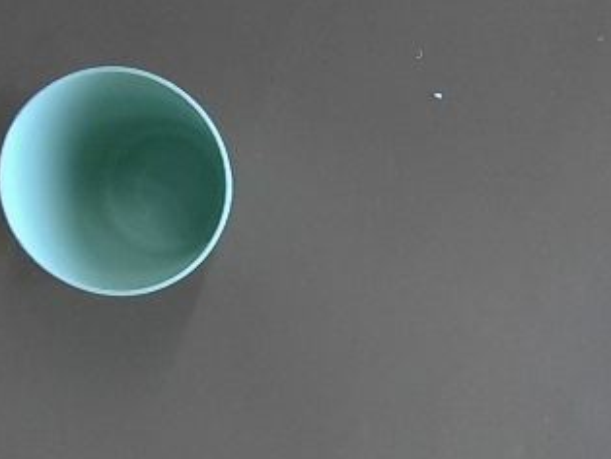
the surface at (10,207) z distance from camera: 312 millimetres
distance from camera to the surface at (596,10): 376 millimetres
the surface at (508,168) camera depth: 380 millimetres
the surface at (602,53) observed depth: 376 millimetres
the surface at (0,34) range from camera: 390 millimetres
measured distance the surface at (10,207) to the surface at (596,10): 244 millimetres
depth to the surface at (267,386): 390 millimetres
